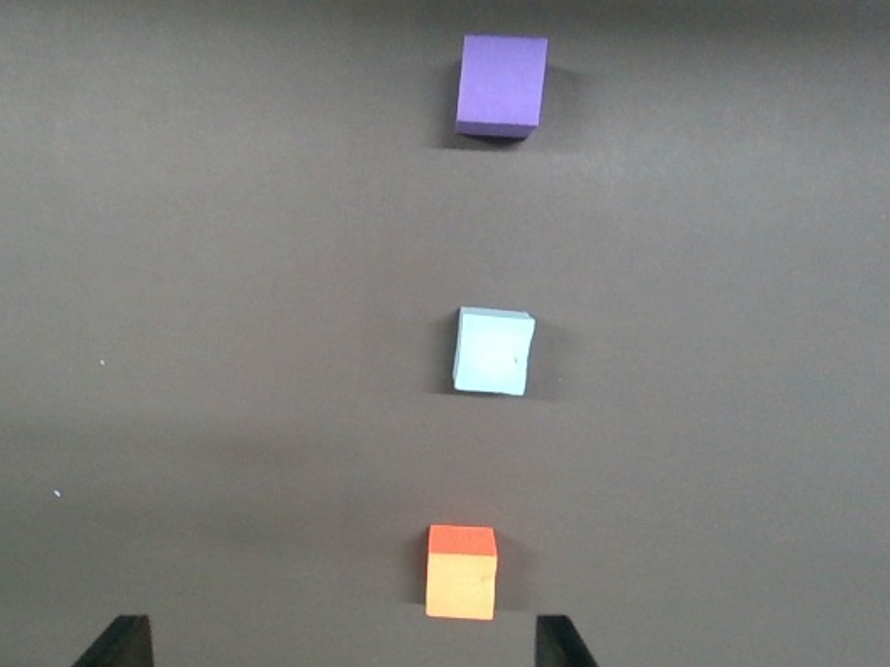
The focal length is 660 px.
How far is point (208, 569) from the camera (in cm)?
66.6
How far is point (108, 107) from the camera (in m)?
0.57
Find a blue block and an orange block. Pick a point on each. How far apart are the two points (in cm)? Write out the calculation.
Blue block: pixel (492, 353), depth ≈ 54.5 cm
Orange block: pixel (463, 573), depth ≈ 57.6 cm
Difference across the image ≈ 19.2 cm
Depth difference = 57.6 - 54.5 = 3.1 cm
Straight-line distance = √(difference across the image² + depth difference²) = √(19.2² + 3.1²) = 19.4 cm
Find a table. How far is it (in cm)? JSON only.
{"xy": [85, 338], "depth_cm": 62.3}
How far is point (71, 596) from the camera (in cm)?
69.0
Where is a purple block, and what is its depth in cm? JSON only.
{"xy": [504, 86], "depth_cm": 48.2}
